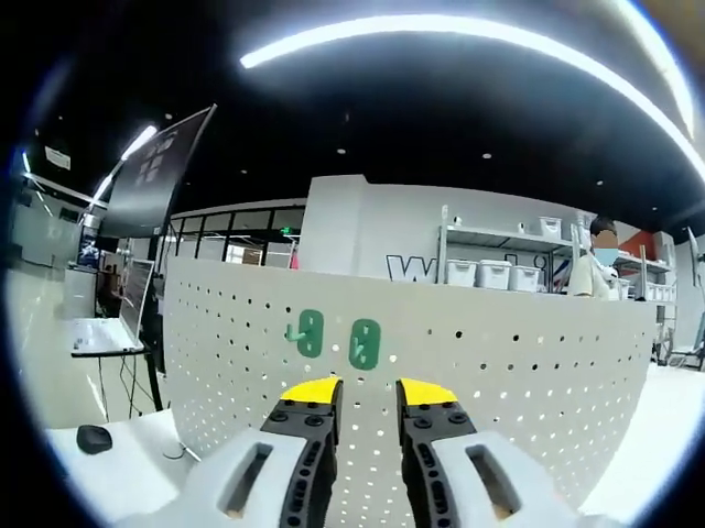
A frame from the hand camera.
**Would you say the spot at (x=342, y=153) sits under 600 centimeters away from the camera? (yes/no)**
Yes

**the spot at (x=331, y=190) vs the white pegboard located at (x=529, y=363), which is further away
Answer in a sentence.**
Of the two, the spot at (x=331, y=190) and the white pegboard located at (x=529, y=363), the farther is the spot at (x=331, y=190).

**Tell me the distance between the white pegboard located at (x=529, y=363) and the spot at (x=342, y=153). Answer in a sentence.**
The vector from the white pegboard located at (x=529, y=363) to the spot at (x=342, y=153) has a length of 277 centimeters.

